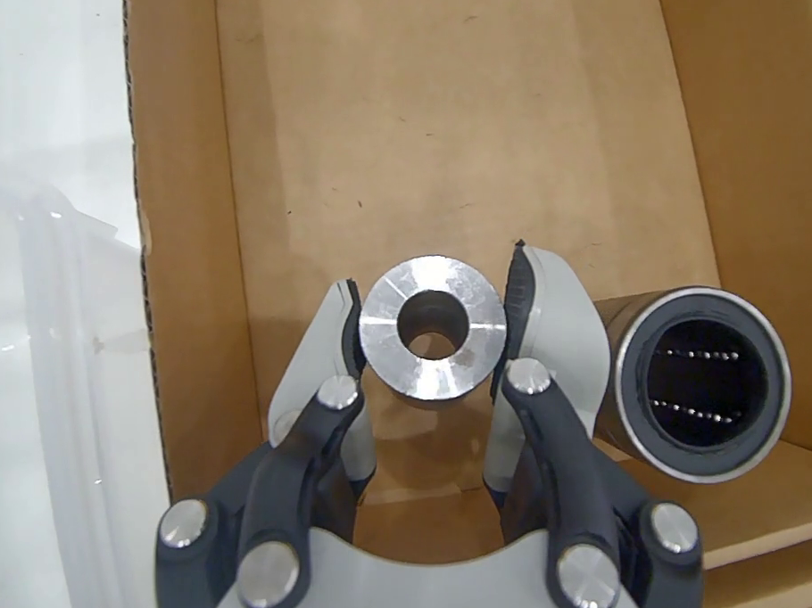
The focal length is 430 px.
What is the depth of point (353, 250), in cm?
17.3
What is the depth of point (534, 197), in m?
0.180
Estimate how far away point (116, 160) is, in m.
0.172
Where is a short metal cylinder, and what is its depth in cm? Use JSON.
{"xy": [698, 398], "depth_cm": 12.4}
